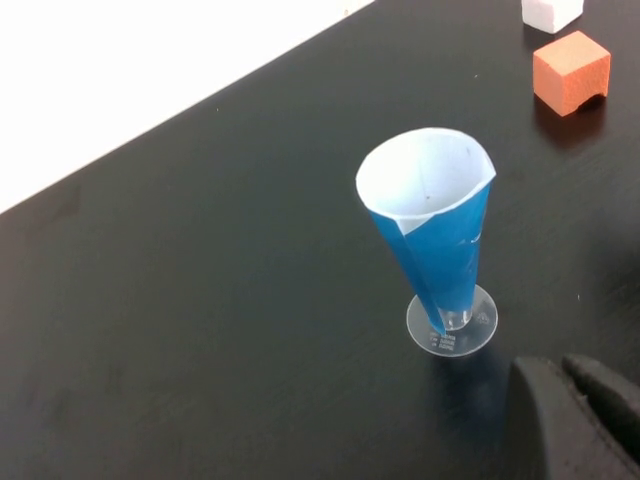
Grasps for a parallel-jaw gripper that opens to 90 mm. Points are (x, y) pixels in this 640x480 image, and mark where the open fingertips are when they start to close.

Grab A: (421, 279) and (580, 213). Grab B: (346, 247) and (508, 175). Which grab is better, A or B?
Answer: B

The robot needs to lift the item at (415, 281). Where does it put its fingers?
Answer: [[346, 230], [518, 197]]

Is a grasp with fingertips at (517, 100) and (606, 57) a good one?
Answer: Yes

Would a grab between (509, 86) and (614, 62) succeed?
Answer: Yes

